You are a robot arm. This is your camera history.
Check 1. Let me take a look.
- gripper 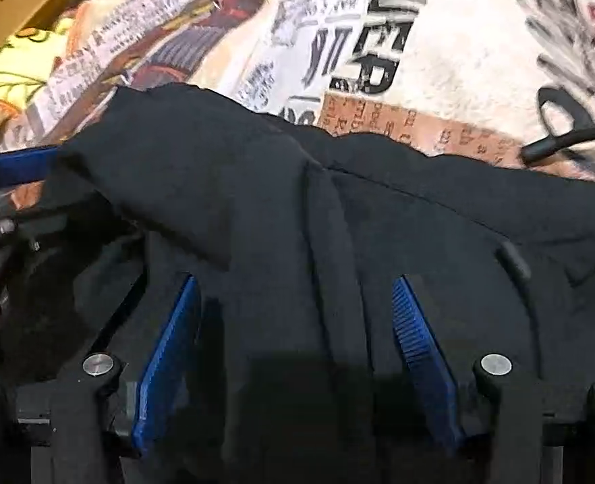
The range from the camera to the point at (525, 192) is 15.7 cm.
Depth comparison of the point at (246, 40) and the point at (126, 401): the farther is the point at (246, 40).
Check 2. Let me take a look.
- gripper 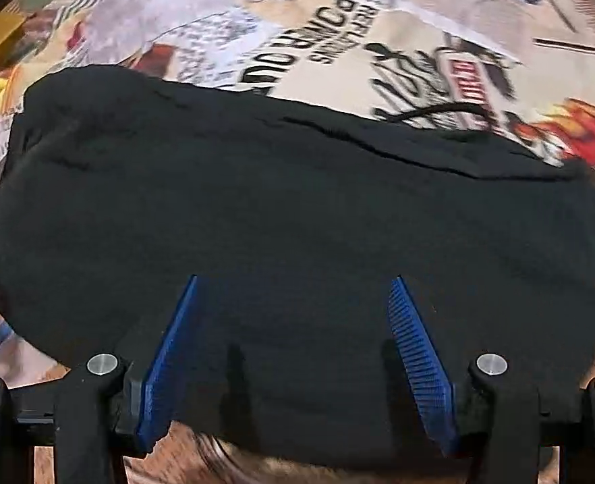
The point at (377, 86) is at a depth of 33.6 cm.
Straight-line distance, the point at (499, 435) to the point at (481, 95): 44.6 cm.
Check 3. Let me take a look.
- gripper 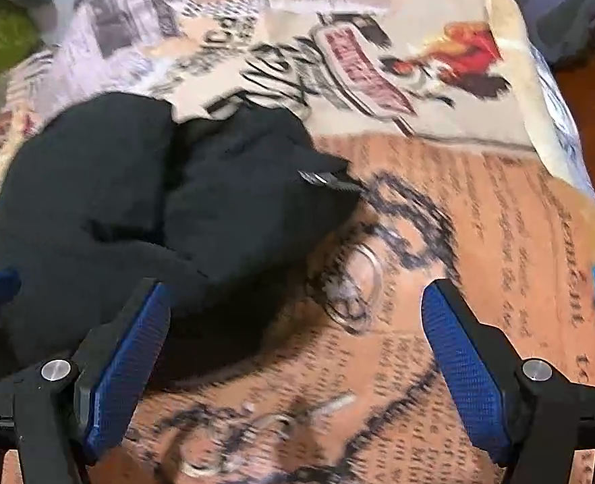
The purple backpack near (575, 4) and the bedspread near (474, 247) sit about 120.5 cm from each other.
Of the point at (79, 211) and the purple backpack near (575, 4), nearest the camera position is the point at (79, 211).
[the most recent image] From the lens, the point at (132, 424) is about 21.5 cm away.
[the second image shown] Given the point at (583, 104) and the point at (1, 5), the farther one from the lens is the point at (1, 5).
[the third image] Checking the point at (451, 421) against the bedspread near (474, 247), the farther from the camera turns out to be the bedspread near (474, 247).
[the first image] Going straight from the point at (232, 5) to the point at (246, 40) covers 6.0 cm.
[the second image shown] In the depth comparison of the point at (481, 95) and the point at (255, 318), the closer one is the point at (255, 318).
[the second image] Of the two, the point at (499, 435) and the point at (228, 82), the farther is the point at (228, 82).
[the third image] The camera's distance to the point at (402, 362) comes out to 20.3 cm.
